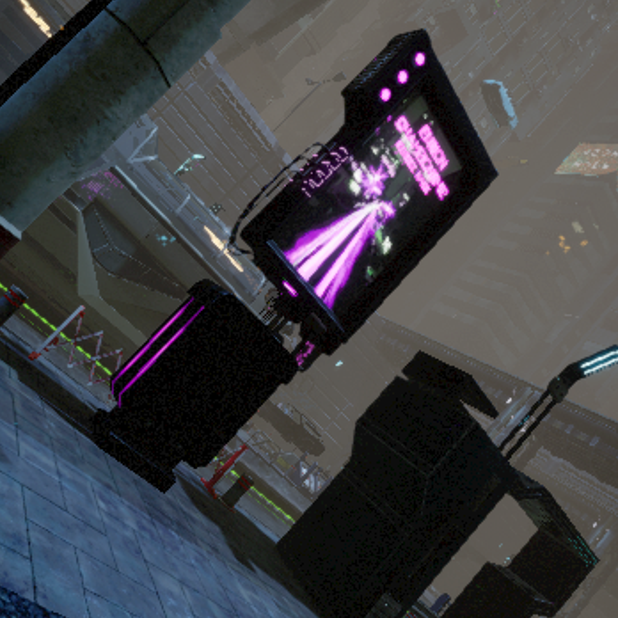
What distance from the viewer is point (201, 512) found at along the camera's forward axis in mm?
7347

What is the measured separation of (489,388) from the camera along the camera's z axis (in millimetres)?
33829

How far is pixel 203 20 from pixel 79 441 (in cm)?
419

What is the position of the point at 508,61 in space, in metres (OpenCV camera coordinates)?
(20.67, -26.06, 62.13)

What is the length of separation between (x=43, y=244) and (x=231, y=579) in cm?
1053

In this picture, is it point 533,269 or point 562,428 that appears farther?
point 533,269

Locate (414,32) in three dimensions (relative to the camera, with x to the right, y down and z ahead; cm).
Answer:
(123, -331, 698)

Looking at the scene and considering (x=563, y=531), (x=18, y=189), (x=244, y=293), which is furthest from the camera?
(x=244, y=293)

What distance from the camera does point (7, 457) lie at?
407 centimetres

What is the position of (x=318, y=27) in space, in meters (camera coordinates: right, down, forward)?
(0.69, -26.86, 54.71)

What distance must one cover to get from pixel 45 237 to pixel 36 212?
1011cm

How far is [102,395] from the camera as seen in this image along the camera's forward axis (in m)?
14.1

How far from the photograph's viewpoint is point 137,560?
175 inches

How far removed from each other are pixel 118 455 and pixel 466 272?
249 feet

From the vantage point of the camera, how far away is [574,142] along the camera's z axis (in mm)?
82365

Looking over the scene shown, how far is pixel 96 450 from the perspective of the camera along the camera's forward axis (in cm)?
595

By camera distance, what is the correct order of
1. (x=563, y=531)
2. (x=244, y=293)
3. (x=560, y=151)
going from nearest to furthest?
1. (x=563, y=531)
2. (x=244, y=293)
3. (x=560, y=151)

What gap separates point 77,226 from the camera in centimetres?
1368

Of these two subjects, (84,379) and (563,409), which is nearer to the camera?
(84,379)

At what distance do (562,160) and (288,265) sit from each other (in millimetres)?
84720

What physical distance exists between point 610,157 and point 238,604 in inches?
3330

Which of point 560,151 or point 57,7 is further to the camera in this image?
point 560,151

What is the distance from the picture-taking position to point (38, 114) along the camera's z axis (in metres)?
4.17
